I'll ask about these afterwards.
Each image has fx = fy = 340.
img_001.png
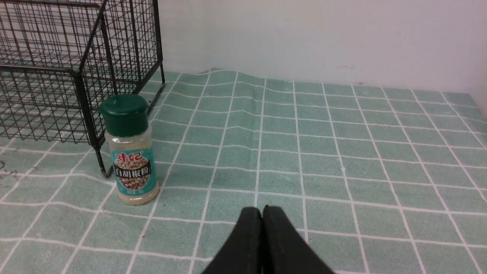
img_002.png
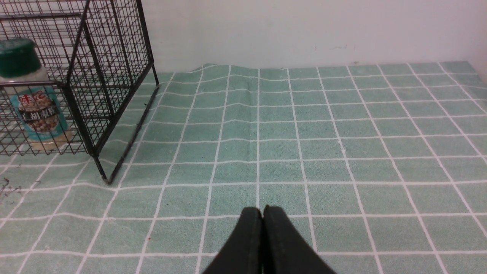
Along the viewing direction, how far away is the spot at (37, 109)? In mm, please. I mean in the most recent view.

346

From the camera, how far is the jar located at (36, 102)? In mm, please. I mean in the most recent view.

341

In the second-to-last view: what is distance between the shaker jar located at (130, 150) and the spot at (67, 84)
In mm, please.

318

